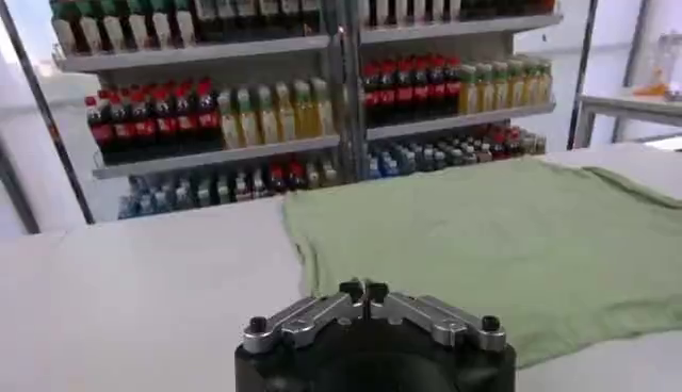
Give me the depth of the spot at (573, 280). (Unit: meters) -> 0.39 meters
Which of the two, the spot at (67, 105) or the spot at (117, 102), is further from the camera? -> the spot at (67, 105)
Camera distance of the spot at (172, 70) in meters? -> 1.43 meters
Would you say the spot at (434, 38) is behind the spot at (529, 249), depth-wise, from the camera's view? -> yes
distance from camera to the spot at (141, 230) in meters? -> 0.59 meters
